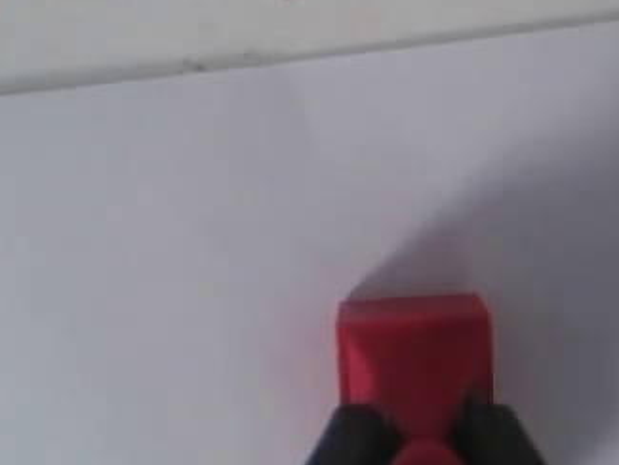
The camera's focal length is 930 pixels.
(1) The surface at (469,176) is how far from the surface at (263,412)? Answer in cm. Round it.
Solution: 5 centimeters
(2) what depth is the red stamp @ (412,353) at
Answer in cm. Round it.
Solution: 12 centimeters
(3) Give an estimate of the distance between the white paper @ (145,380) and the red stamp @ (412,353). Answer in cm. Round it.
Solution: 5 centimeters
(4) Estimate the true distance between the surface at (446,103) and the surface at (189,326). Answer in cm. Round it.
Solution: 5 centimeters
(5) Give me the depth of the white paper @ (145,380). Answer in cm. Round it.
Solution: 15 centimeters
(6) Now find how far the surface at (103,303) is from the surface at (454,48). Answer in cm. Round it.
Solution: 7 centimeters
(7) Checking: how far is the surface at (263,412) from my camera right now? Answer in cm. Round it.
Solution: 15 centimeters
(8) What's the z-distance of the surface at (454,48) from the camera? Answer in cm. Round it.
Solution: 14 centimeters
